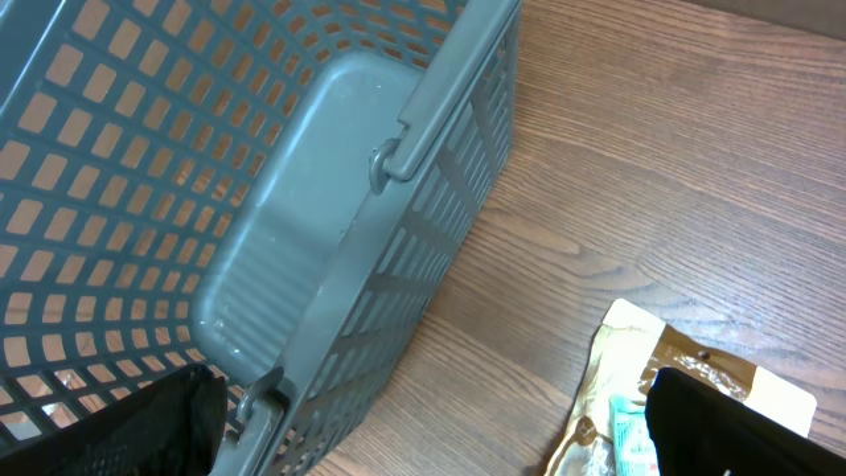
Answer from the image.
Question: What's the approach-axis offset to the grey plastic basket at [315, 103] from the fingertips in centimeters?
Answer: 41 centimetres

Question: What is the lateral distance, with direction, from the gripper tips to the grey plastic basket in centimeters?
Answer: Left by 12 centimetres

